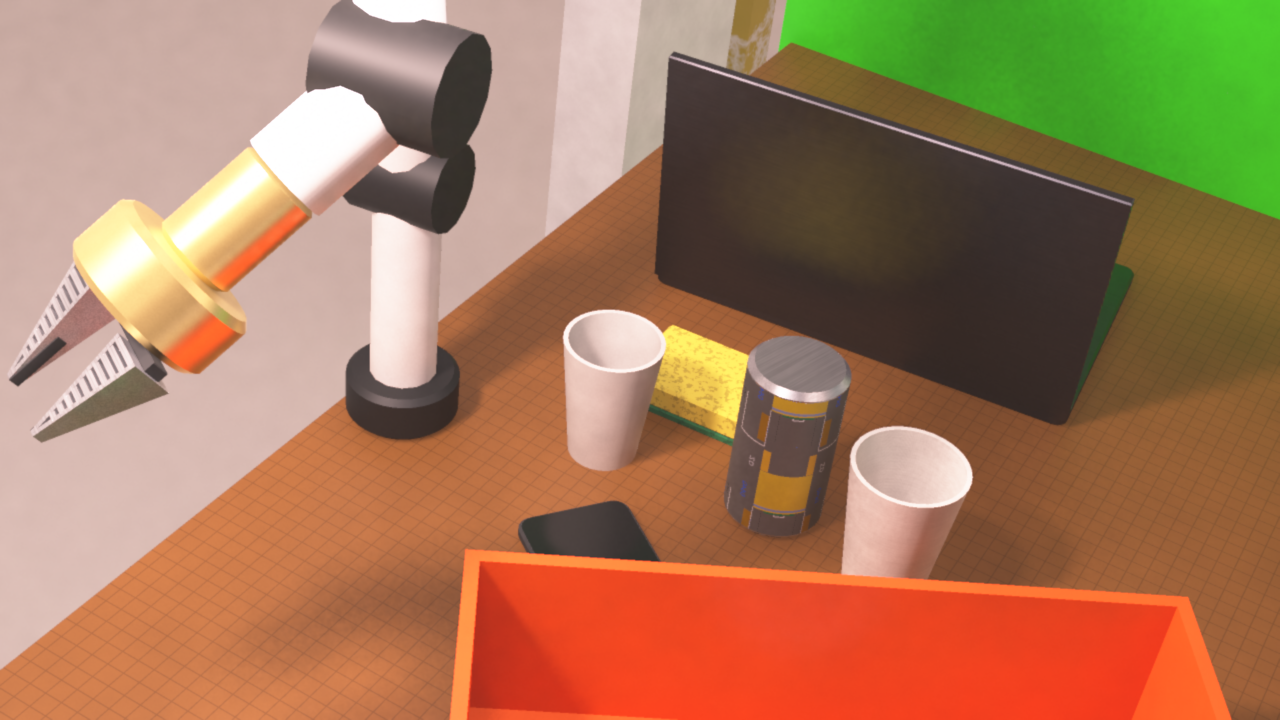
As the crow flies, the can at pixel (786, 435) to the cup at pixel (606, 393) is 12.3 cm.
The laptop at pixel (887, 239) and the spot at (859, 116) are 10.0 cm apart.
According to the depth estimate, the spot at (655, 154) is 154.5 cm from the camera.
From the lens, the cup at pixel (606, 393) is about 116.2 cm away.
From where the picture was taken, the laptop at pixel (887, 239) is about 126.1 cm away.
